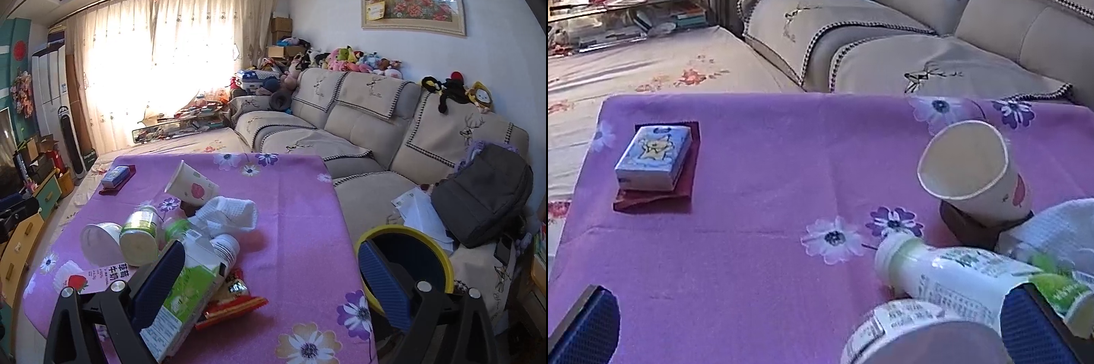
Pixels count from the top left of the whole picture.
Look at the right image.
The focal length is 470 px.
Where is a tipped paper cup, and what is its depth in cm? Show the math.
Pixel: (972, 175)
Opposite edges: (949, 125), (990, 229)
Size in the image = √((990 − 949)² + (229 − 125)²) = 112 px
Actual size ≈ 8.9 cm
Depth = focal length × actual size / size in the image = 470 × 8.9 / 112 = 37.3 cm
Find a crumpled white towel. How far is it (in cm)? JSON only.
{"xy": [1081, 229], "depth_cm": 30.6}
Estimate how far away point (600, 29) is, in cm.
227.6
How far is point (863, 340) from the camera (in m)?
0.216
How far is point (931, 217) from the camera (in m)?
0.398
